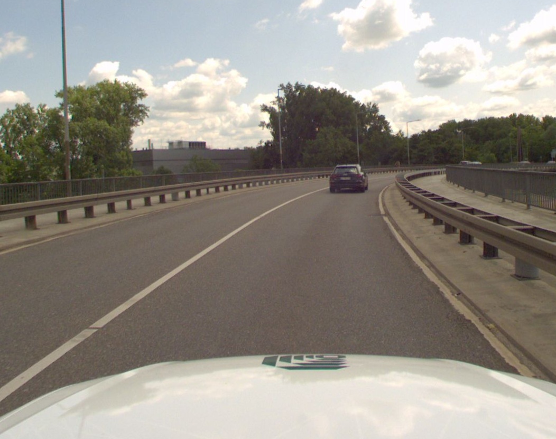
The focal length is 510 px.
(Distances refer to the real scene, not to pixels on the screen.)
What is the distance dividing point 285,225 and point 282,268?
5.30m

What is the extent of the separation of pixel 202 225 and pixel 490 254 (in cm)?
754

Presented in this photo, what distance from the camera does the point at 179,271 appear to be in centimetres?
751

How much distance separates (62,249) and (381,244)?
603 centimetres

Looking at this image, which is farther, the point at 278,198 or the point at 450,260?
the point at 278,198

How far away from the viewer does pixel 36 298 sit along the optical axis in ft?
20.1

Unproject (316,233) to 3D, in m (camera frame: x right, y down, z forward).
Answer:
(0.86, 0.28, 11.19)

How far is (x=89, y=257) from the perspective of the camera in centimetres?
876

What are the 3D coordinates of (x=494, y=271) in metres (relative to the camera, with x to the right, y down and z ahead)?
(2.78, 0.64, 6.55)

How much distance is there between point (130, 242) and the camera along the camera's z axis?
410 inches

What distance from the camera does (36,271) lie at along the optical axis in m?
7.63

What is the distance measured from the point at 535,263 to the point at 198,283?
13.0 ft

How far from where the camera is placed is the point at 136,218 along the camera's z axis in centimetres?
1466

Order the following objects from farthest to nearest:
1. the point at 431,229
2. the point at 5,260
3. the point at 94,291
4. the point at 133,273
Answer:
the point at 431,229 > the point at 5,260 > the point at 133,273 > the point at 94,291

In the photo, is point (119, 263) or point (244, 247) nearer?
point (119, 263)

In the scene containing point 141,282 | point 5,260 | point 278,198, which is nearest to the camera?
point 141,282

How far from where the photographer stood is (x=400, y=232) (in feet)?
36.1

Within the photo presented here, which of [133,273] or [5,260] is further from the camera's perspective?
[5,260]

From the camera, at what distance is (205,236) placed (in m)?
10.9

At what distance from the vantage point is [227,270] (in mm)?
7567

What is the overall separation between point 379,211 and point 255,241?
668cm

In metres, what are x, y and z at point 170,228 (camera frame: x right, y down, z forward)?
(-2.57, 0.18, 12.66)

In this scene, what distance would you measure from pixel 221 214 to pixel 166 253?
6825 millimetres
